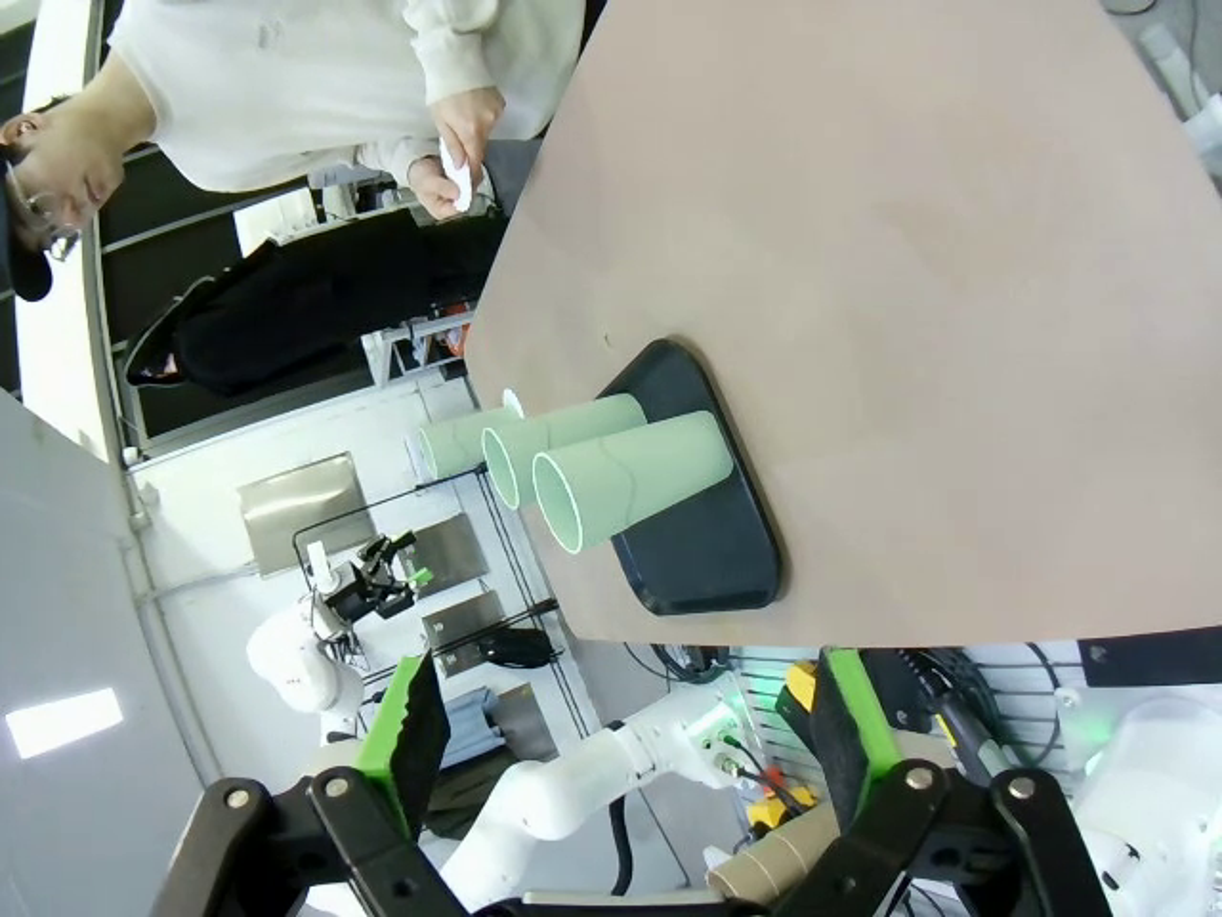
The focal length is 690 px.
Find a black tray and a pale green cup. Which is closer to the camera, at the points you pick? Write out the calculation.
Black tray: pixel (707, 554), depth ≈ 69.5 cm
Pale green cup: pixel (600, 486), depth ≈ 53.1 cm
Compare the depths: 53.1 < 69.5
Answer: pale green cup
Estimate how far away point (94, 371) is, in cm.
337.4
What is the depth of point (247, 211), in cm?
296.1
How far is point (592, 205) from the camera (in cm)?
67.3
